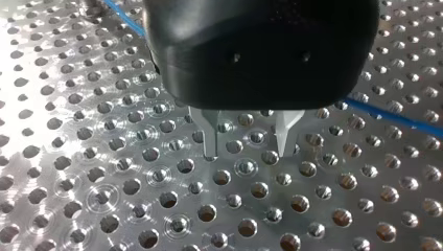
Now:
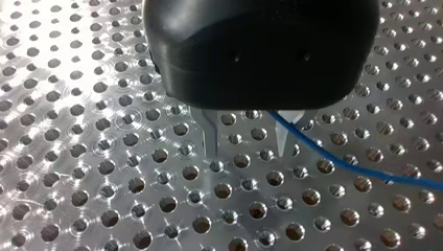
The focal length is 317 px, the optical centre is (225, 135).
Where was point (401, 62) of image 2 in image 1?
[389, 65]
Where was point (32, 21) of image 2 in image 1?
out of view
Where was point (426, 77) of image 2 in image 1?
[416, 76]
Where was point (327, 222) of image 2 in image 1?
out of view
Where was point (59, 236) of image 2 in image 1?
out of view
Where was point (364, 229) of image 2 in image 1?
out of view
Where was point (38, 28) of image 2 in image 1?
out of view
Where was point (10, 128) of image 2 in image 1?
out of view
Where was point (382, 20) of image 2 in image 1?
hidden
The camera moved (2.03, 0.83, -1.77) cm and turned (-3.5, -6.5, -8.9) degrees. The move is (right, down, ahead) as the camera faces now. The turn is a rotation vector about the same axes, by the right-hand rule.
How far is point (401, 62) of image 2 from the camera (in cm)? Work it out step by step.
Match in image 1: (389, 65)
Lens distortion: small
Corrected for the turn = (389, 65) rotated by (3.5, 6.5, 8.9) degrees = (452, 70)
Parallax in x = 452 - 401 = 51 px
Pixels from centre = 452 - 225 = 227 px
Depth = (focal length * move right - pixels from centre * move ahead) / parallax = (317 * 2.03 - 227 * (-1.77)) / 51 = (643.51 - (-401.79)) / 51 = 1045.3 / 51 = 20.5 cm
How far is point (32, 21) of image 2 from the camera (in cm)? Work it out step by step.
Match in image 1: out of view, so can't triangulate
Depth ~ 23.1 cm
